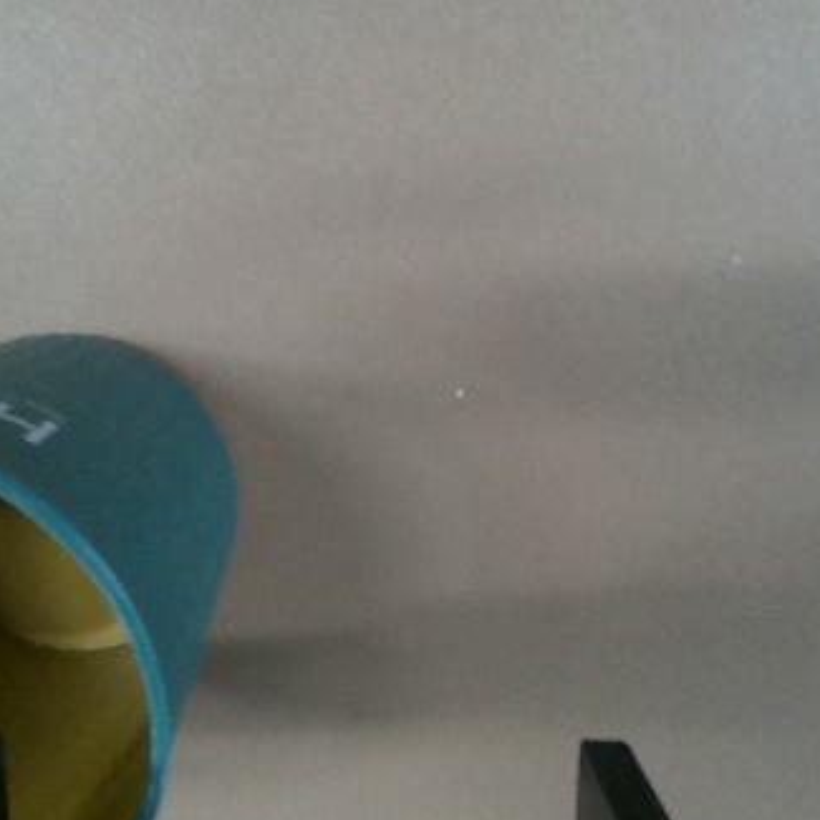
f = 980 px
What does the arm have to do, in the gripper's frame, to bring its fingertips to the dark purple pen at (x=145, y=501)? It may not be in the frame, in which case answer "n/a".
n/a
